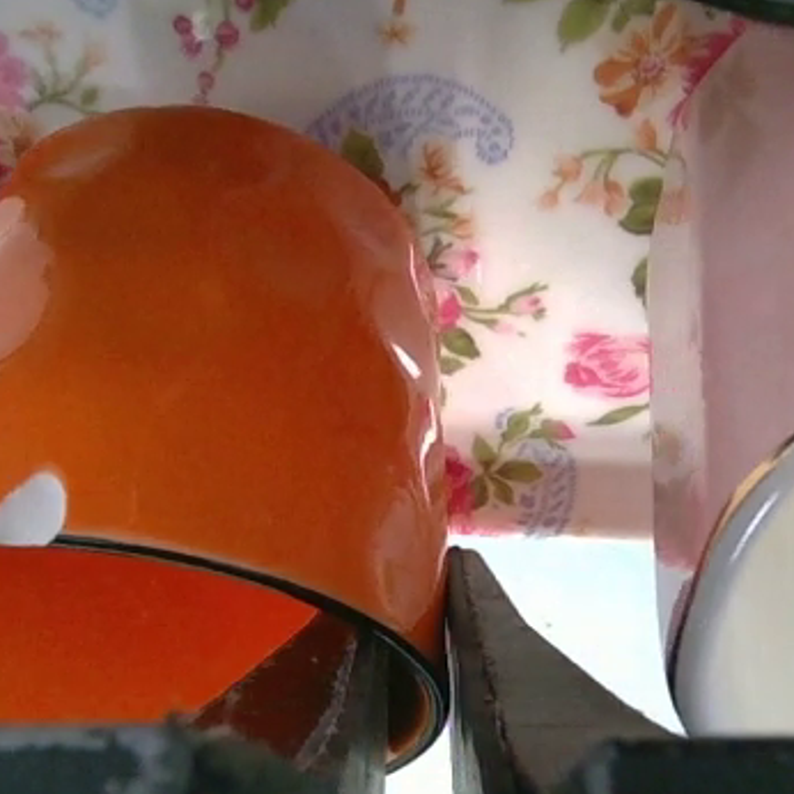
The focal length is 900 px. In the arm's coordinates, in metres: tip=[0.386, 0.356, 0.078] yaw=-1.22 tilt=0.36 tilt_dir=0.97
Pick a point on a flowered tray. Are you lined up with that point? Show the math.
Flowered tray: at (499, 76)
Spot straight below the gripper: (476, 403)
Error right in the picture ≈ 0.003 m
Error up in the picture ≈ 0.067 m
Picture right, in the arm's axes = (cos(yaw), sin(yaw)) = (cos(-1.22), sin(-1.22)) = (0.344, -0.939)
Picture up, in the arm's axes = (-sin(yaw), cos(yaw)) = (0.939, 0.344)
Move = error right × picture right + error up × picture up = 0.003 × (0.344, -0.939) + 0.067 × (0.939, 0.344) = (0.064, 0.020) m
New position = tip + move = (0.386, 0.356) + (0.064, 0.020) = (0.450, 0.376) m
Distance to move = √(0.064² + 0.020²) = 0.067 m
Lined up (within 0.02 m)? 0.067 ≥ 0.02, so no
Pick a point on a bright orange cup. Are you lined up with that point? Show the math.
Bright orange cup: at (148, 444)
Spot straight below the gripper: (476, 403)
Error right in the picture ≈ -0.022 m
Error up in the picture ≈ 0.044 m (measured in the arm's xy plane; from this camera angle, the point appears below the landing spot)
Picture right, in the arm's axes = (cos(yaw), sin(yaw)) = (cos(-1.22), sin(-1.22)) = (0.344, -0.939)
Picture up, in the arm's axes = (-sin(yaw), cos(yaw)) = (0.939, 0.344)
Move = error right × picture right + error up × picture up = -0.022 × (0.344, -0.939) + 0.044 × (0.939, 0.344) = (0.034, 0.036) m
New position = tip + move = (0.386, 0.356) + (0.034, 0.036) = (0.420, 0.392) m
Distance to move = √(0.034² + 0.036²) = 0.050 m
Lined up (within 0.02 m)? 0.050 ≥ 0.02, so no
